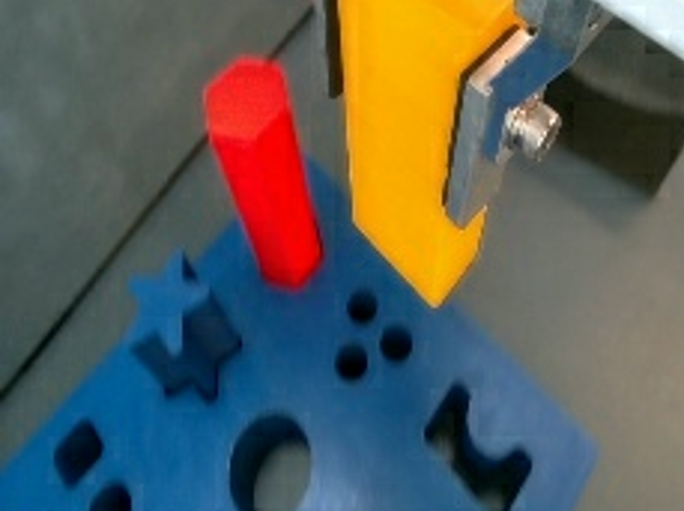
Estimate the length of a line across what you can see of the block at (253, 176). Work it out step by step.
True size ≈ 3.5 cm
Opposite edges: (228, 182), (301, 166)
Size in pixels = √((301 − 228)² + (182 − 166)²) = 75 px
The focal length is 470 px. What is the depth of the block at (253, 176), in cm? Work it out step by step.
Distance from the camera = focal length × true size ÷ size in pixels = 470 × 3.5 ÷ 75 = 21.9 cm
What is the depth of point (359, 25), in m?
0.138
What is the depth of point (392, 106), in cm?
14.5
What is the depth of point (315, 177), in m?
0.317
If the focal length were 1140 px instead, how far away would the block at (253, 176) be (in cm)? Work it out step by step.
Distance from the camera = focal length × true size ÷ size in pixels = 1140 × 3.5 ÷ 75 = 53.2 cm
